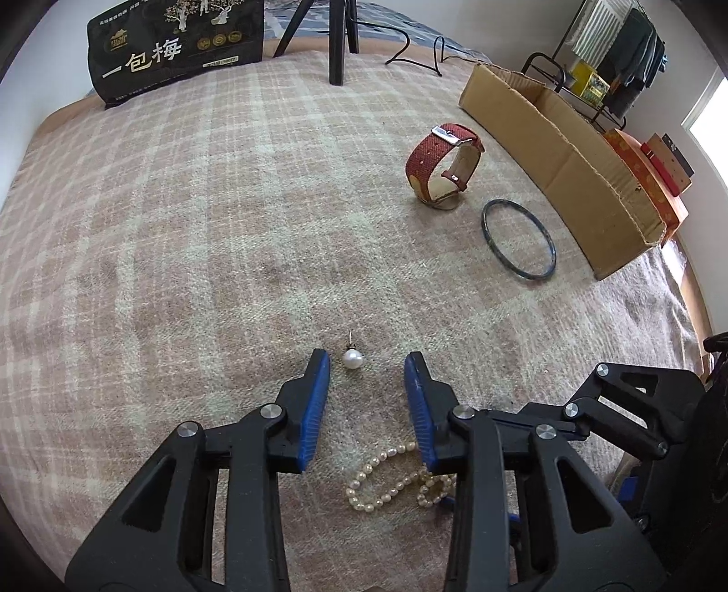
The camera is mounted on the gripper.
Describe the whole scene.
A black gripper with blue pads on its fingers reaches over a brown and cream plaid cloth, with a small pearl earring near its fingertips and a string of pearls below. Farther back are a red band with a buckle, a dark bangle and an open cardboard box. A black package with Chinese writing stands at the back left, and dark clothes hang at the upper right.
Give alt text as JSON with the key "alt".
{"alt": "Black gripper over a plaid cloth with pearl jewelry, a red band, a dark bangle and a cardboard box"}
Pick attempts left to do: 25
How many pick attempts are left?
25 pick attempts
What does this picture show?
A black two-fingered gripper is held over a plaid cloth with a pearl earring, a string of pearls, a red-strapped watch, a dark ring-shaped bangle and a cardboard box on it.
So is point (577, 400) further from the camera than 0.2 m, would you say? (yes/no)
no
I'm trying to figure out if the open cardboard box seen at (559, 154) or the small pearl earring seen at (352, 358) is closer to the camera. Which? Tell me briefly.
The small pearl earring is closest.
